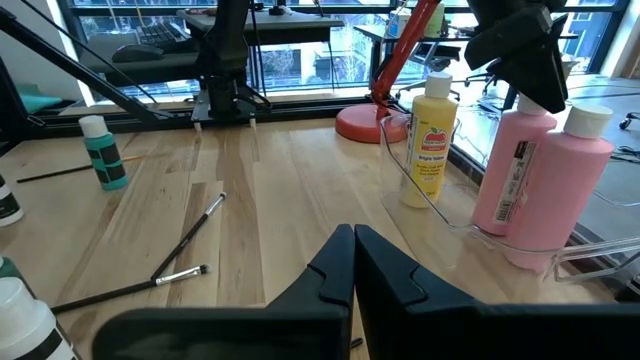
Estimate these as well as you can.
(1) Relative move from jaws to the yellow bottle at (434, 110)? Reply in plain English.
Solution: 0.106 m to the right, 0.003 m up and 0.261 m forward to reach the yellow bottle at (434, 110).
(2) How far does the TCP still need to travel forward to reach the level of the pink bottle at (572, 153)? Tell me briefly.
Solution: 0.155 m.
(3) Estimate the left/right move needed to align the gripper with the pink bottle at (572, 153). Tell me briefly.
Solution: Around 0.188 m to the right.
